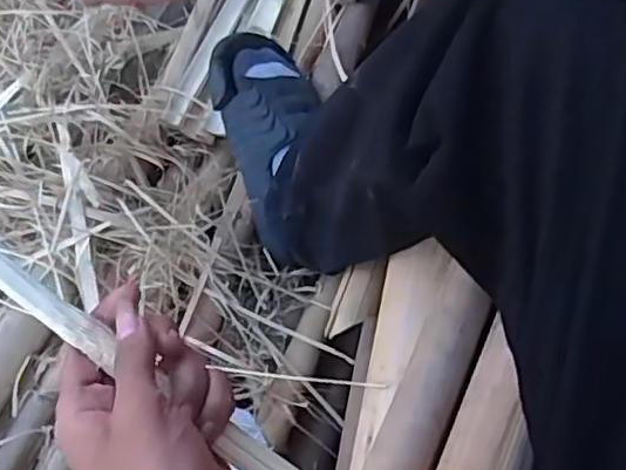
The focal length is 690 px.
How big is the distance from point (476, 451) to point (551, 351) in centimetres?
8.5

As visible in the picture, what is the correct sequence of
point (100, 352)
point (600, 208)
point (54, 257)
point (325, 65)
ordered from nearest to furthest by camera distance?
point (100, 352)
point (600, 208)
point (54, 257)
point (325, 65)

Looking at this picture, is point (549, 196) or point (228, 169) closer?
point (549, 196)

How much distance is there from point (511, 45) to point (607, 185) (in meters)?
0.100

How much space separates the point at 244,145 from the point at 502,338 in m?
0.351

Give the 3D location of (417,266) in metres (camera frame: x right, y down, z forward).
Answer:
(0.086, 0.027, 0.602)

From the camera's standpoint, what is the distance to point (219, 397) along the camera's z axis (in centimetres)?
31.1

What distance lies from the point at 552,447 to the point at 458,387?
0.084 meters

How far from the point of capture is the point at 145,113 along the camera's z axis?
0.745 metres

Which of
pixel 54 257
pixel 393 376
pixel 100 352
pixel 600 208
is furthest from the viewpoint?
pixel 54 257

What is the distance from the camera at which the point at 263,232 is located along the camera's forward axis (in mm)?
749

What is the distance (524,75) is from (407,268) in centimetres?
25.6

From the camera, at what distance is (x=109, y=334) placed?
1.072ft

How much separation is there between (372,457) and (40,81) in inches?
21.44

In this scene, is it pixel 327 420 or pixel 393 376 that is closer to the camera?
pixel 393 376

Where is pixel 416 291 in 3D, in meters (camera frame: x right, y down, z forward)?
(0.084, 0.047, 0.591)

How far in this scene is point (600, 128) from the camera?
393 millimetres

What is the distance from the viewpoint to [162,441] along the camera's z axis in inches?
10.40

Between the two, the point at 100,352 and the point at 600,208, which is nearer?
the point at 100,352

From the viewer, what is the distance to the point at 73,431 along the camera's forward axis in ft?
0.935

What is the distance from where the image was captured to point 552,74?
1.237ft

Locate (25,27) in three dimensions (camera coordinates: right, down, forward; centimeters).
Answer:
(-34.4, -24.8, 79.2)

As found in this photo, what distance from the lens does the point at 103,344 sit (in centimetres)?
32.2
